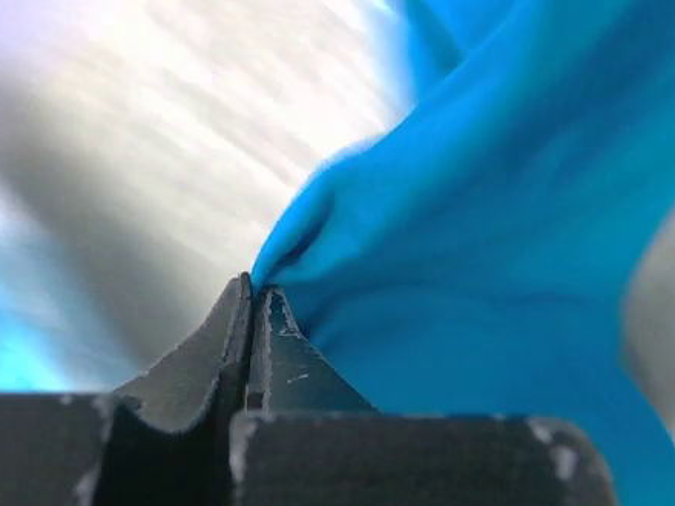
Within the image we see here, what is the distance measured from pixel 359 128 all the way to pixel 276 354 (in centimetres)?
26.4

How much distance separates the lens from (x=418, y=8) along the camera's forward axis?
0.33 meters

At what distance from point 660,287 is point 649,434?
0.213 ft

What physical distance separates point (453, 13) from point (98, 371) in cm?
29.6

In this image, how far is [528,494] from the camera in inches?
1.28

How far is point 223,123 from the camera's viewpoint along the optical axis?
38.2 cm

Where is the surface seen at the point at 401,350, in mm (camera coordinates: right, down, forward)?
(29, 45, 284)

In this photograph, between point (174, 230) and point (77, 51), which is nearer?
point (174, 230)

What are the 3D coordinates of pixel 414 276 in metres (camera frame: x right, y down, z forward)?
(0.035, 0.011, 0.278)

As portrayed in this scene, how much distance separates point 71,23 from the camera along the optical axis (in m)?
0.44

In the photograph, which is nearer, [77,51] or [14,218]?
[14,218]

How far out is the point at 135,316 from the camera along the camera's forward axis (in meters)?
0.41

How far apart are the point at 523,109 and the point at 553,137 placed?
21mm

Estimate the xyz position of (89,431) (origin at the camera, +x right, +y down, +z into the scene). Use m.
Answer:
(-0.014, 0.010, 0.033)

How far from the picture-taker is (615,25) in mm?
264

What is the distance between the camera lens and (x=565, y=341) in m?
0.29

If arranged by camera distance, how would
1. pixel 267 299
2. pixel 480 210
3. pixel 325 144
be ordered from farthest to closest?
pixel 325 144 > pixel 480 210 > pixel 267 299

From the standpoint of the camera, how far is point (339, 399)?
3.13 inches

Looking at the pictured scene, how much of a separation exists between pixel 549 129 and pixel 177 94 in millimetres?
245

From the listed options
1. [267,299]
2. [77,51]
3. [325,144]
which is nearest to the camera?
[267,299]

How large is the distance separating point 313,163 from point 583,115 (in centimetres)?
14.8

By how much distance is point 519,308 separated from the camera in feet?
0.97

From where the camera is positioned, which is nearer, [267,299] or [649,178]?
[267,299]
